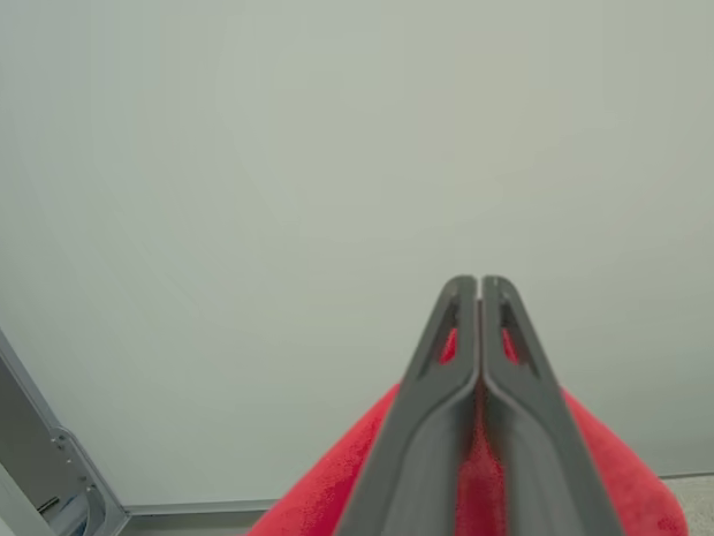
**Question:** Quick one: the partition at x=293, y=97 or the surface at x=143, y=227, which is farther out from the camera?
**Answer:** surface at x=143, y=227

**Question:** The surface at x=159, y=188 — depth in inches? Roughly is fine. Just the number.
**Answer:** 25

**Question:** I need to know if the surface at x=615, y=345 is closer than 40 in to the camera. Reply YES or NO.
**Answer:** YES

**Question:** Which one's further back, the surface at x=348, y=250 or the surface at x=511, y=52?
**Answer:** surface at x=348, y=250

